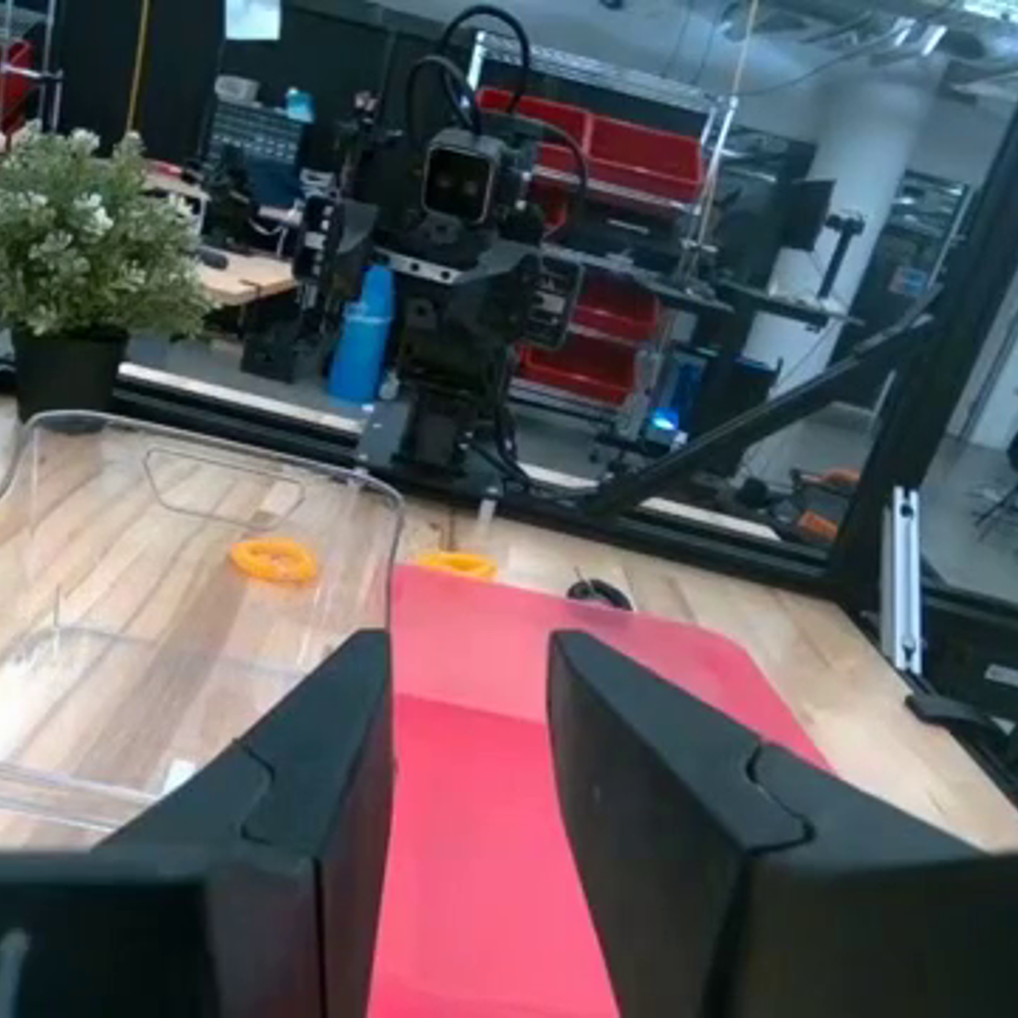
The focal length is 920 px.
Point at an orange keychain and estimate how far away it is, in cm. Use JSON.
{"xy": [275, 561], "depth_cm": 57.8}
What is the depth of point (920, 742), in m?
0.583
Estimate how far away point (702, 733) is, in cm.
7.7
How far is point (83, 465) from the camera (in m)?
0.647
